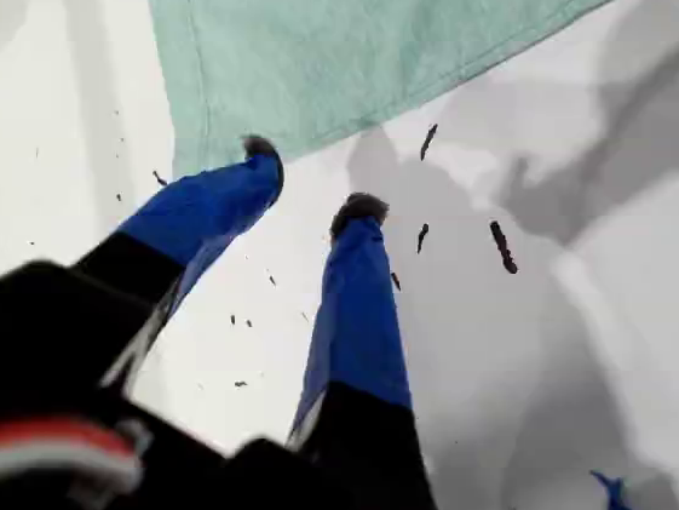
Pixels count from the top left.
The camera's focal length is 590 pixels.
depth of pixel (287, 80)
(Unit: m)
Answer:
0.20 m
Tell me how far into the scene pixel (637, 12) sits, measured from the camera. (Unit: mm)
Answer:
130 mm
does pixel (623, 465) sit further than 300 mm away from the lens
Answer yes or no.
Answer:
no
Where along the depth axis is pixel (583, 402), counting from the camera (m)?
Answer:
0.15 m
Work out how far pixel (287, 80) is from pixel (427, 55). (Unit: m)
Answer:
0.06 m
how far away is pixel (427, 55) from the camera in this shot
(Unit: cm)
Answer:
17 cm
